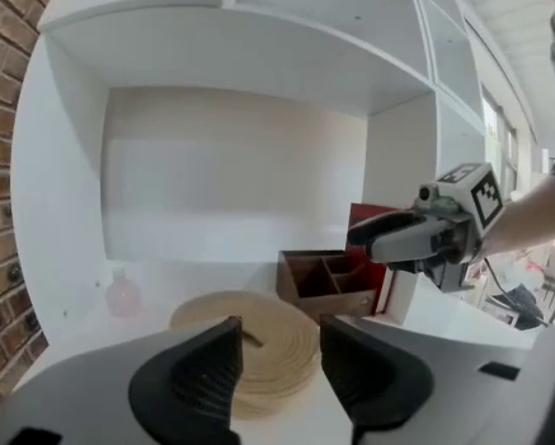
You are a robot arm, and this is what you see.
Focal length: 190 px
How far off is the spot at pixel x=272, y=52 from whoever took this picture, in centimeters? ~26.9 cm
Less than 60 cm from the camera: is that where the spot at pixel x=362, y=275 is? Yes
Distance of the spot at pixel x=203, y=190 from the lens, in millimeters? ~508 mm
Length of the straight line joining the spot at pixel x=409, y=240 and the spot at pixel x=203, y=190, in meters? ~0.493 m
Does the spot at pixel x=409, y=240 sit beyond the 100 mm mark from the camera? Yes
